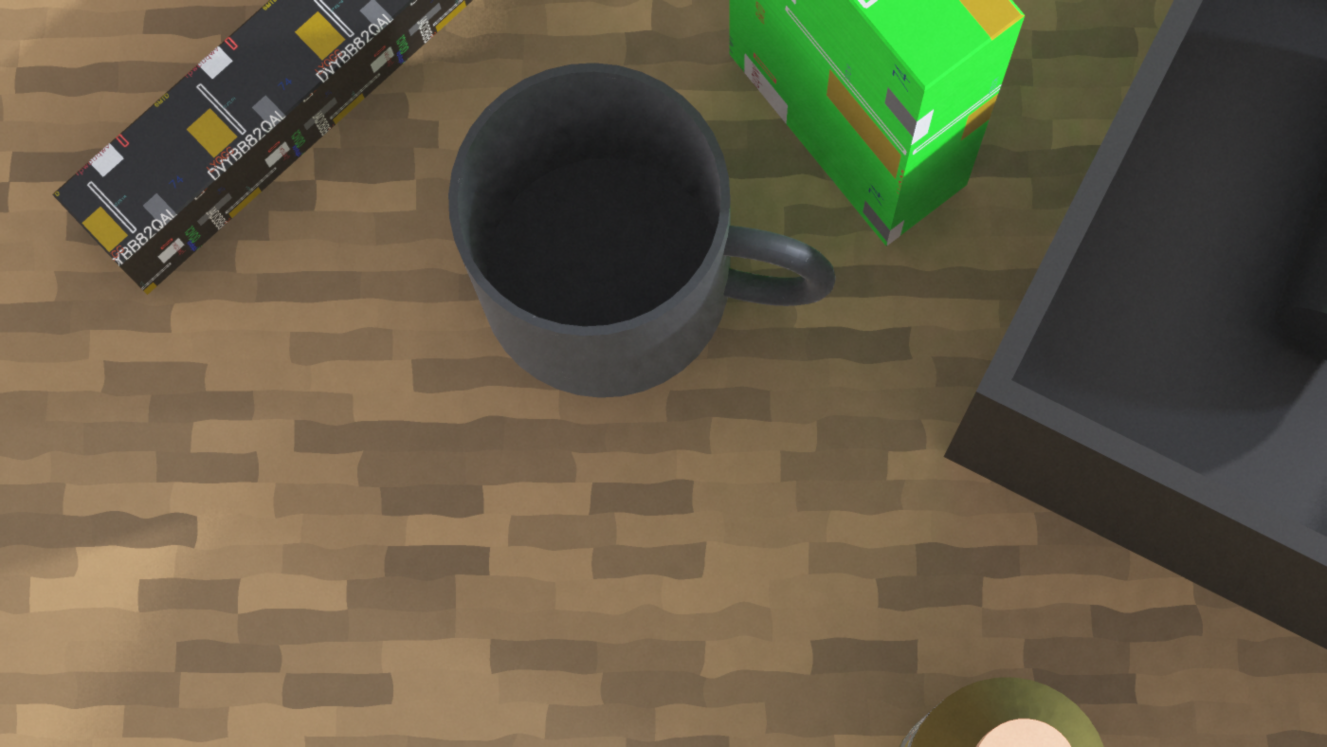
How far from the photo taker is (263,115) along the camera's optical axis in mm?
880

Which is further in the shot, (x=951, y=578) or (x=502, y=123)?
(x=951, y=578)

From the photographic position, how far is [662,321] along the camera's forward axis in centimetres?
81.1

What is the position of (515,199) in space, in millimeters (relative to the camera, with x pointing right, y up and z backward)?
(-53, 62, -913)

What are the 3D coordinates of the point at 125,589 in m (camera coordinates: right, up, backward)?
(-0.189, -0.076, -0.893)

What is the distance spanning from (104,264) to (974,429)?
1.050 ft

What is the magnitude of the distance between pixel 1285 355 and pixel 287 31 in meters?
0.368

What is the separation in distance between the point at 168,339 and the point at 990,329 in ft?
0.962

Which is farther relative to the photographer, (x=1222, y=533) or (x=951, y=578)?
(x=951, y=578)

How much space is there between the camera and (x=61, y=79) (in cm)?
93.1

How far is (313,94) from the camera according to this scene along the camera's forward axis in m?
0.884

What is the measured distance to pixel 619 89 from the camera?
83.4 cm

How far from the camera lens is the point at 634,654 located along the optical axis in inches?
34.80

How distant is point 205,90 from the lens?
882 mm

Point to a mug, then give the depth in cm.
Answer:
(608,230), 91.0 cm

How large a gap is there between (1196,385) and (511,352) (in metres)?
0.241

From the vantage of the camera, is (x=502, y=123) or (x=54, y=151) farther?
(x=54, y=151)

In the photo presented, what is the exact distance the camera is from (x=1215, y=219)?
90.6 cm
